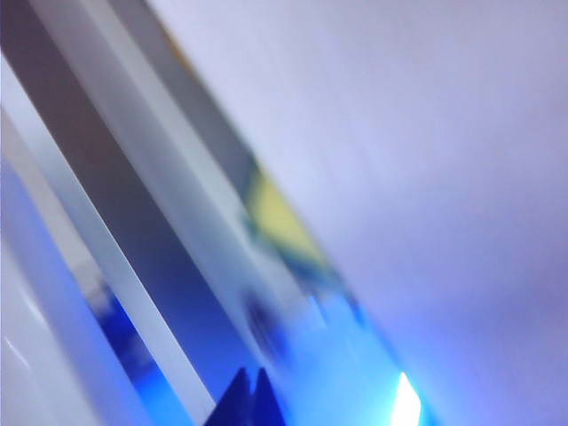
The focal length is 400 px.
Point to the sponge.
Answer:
(277, 217)

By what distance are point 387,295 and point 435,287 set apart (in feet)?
0.039

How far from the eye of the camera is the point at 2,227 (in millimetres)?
182

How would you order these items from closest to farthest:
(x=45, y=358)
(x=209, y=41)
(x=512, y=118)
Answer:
(x=512, y=118) → (x=209, y=41) → (x=45, y=358)

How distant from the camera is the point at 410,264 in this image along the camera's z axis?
0.316 ft

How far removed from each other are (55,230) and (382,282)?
163mm

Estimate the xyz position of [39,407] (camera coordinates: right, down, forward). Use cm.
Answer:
(-11.3, 8.8, 18.2)

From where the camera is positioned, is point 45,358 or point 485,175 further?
point 45,358

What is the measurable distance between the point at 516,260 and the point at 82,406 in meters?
0.179

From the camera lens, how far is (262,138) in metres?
0.109

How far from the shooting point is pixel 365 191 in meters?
0.098

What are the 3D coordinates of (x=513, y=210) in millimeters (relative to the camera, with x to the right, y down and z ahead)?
(46, 0, 84)

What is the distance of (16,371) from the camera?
185 mm

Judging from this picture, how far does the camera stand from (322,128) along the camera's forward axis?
100 millimetres

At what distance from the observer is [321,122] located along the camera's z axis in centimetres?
10.0

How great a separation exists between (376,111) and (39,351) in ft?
0.583

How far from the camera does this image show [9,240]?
0.182 metres

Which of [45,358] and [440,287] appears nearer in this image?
[440,287]
